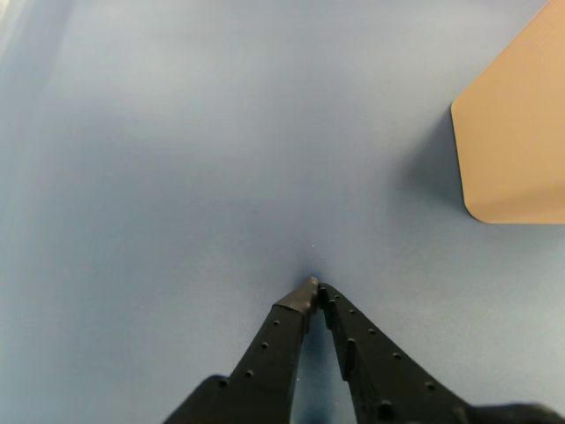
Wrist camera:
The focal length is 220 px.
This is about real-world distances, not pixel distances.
* **est. distance the spot at pixel x=135, y=276 to the spot at pixel x=270, y=187:** 10 cm
* **depth at the spot at pixel x=356, y=89:** 15 cm
* **camera range to the spot at pixel x=403, y=153:** 14 cm
* **Euclidean distance the spot at pixel x=259, y=120 to the spot at pixel x=356, y=89:** 7 cm
* **the spot at pixel x=243, y=241 z distance from camera:** 13 cm
* **the spot at pixel x=518, y=239 distance from lens:** 12 cm
* **depth reading for the spot at pixel x=135, y=276:** 14 cm
* **estimated depth of the spot at pixel x=270, y=187:** 14 cm
